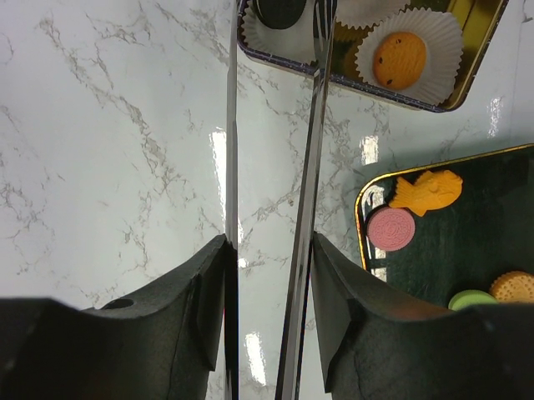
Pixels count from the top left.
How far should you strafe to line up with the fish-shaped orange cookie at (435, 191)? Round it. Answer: 14 cm to the right
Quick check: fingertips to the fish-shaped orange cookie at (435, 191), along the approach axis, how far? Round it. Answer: Approximately 11 cm
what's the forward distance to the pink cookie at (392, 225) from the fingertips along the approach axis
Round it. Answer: Approximately 10 cm
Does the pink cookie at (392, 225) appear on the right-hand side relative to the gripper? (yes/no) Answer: Yes
